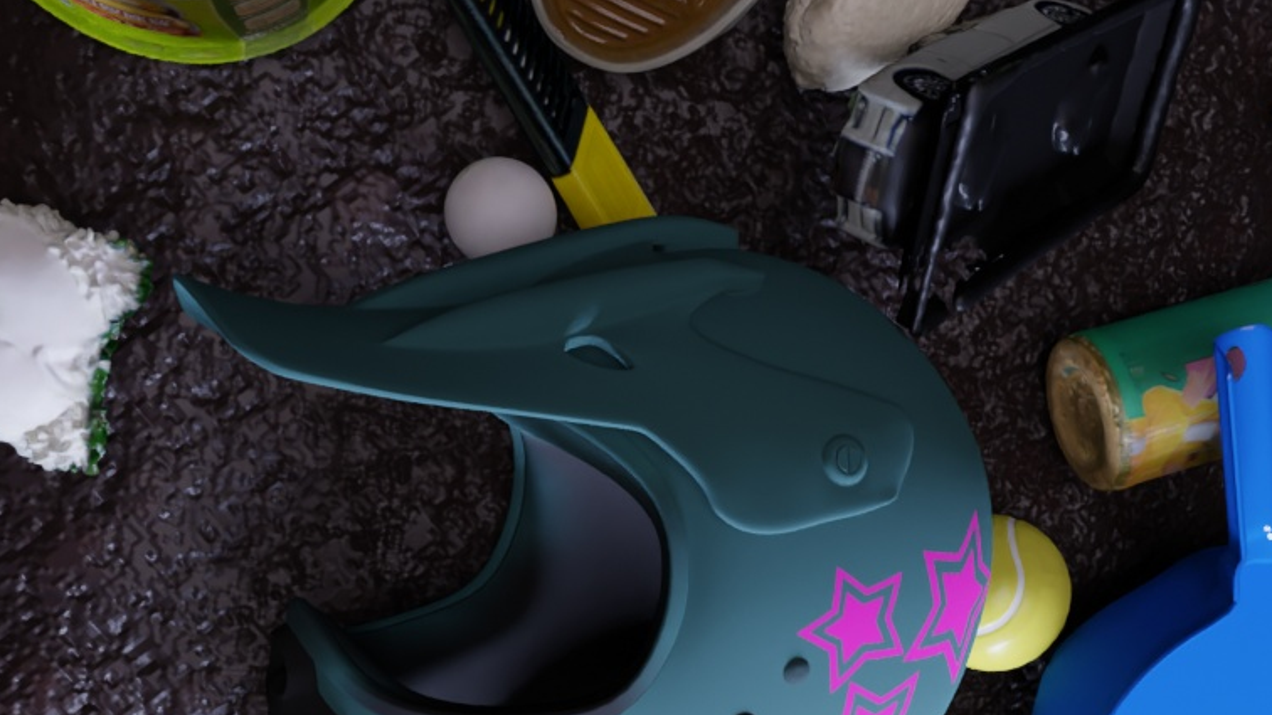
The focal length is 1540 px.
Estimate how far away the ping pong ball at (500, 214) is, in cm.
56.4
